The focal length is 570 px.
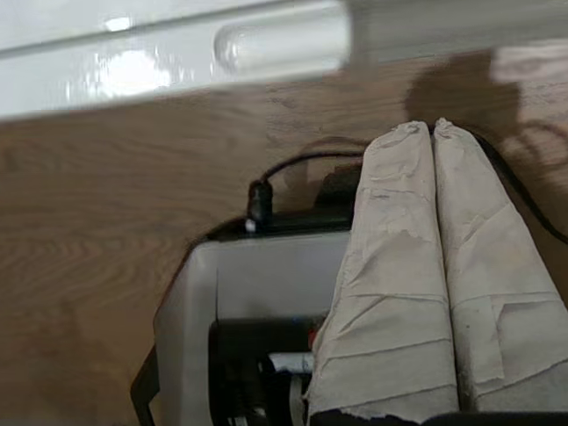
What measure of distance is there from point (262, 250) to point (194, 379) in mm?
197

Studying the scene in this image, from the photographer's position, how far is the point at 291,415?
70.5 centimetres

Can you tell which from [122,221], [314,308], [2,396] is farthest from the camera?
[2,396]

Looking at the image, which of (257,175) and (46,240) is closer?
(257,175)

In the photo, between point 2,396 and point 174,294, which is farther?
point 2,396

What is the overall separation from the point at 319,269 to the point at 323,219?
0.051 m

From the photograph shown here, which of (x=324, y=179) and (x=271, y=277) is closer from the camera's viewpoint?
(x=271, y=277)

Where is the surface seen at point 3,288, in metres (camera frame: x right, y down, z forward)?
(-0.502, 0.135, 1.147)

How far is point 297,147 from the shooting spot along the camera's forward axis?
82.7 centimetres

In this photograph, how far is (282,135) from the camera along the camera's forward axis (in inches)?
32.69

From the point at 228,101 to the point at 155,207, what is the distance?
22.5 centimetres

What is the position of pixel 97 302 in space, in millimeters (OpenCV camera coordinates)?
(-318, 155, 1075)

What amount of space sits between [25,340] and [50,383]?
97mm

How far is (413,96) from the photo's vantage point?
73.7 cm

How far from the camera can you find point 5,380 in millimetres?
1238

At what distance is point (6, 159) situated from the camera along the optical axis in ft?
3.394

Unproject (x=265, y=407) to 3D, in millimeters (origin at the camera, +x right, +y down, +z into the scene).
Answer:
(-18, 227, 692)

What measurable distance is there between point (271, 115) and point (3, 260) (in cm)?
60.4

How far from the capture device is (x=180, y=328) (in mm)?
685

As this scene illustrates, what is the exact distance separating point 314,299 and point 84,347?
0.672 meters

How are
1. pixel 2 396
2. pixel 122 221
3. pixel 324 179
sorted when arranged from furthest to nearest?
pixel 2 396 > pixel 122 221 > pixel 324 179

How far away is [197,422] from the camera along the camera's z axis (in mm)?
715

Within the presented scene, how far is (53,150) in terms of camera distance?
0.991m
